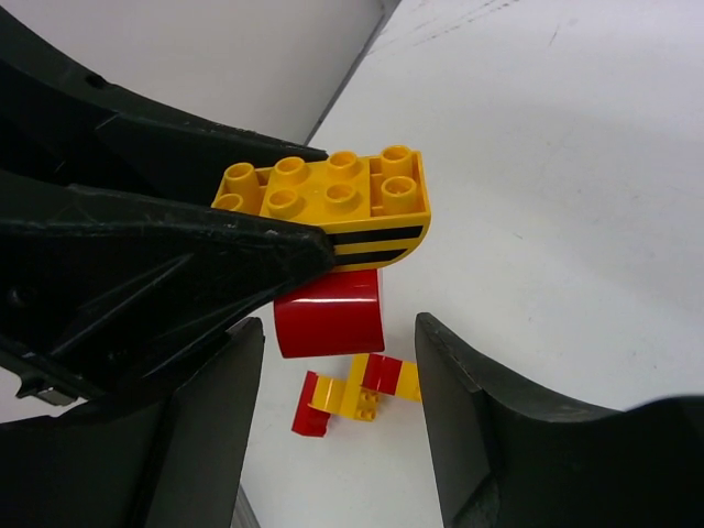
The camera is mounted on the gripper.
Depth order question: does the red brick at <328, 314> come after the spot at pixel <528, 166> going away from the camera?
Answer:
no
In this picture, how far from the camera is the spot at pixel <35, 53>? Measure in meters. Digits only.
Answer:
0.129
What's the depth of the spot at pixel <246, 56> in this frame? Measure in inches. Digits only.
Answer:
25.9
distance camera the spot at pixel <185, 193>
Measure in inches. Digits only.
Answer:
5.9
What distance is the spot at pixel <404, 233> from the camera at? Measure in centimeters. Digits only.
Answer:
11.8
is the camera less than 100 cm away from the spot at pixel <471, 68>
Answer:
yes
